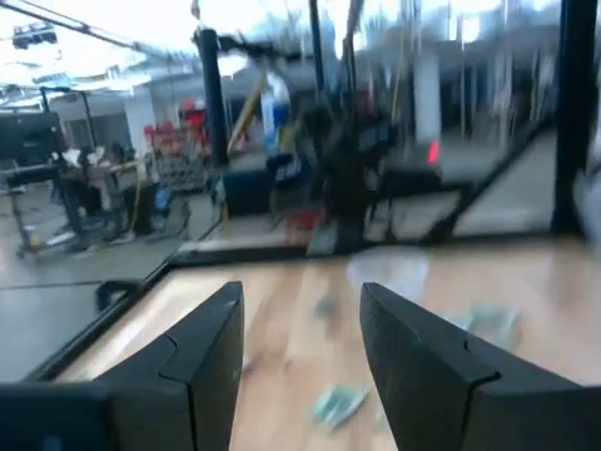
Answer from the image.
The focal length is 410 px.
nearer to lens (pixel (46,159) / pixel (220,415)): pixel (220,415)
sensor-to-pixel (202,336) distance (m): 0.07
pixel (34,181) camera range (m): 3.15
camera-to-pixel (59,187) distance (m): 3.24
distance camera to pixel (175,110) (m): 3.69
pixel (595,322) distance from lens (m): 0.41
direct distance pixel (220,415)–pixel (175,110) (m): 3.95
